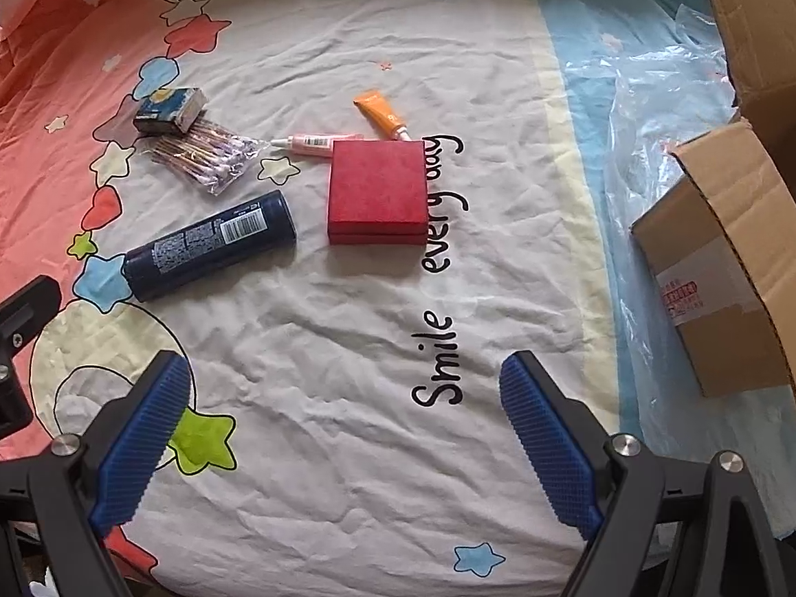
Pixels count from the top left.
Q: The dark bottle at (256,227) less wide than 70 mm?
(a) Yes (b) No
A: a
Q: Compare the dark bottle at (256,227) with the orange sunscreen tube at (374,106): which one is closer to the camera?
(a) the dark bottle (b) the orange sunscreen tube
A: a
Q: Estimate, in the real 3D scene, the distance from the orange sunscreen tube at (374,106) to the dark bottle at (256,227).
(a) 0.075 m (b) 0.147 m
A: b
